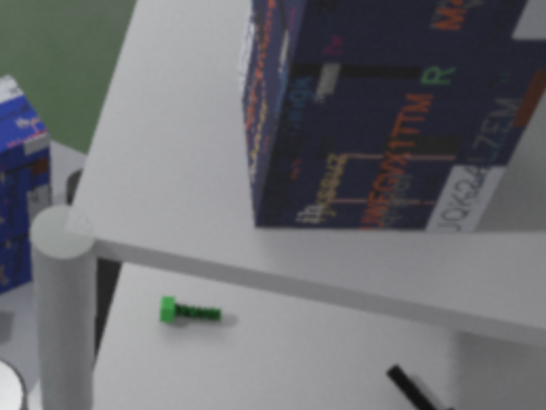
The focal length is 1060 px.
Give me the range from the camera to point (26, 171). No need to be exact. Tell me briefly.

82 cm.

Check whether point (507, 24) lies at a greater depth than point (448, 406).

No.

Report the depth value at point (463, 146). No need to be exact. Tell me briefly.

Roughly 31 cm from the viewpoint.

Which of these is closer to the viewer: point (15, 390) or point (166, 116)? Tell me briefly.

Point (166, 116) is the nearer one.

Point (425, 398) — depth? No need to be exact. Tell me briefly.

It's 50 cm away.

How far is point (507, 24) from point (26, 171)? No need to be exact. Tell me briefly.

Around 60 cm, point to point.

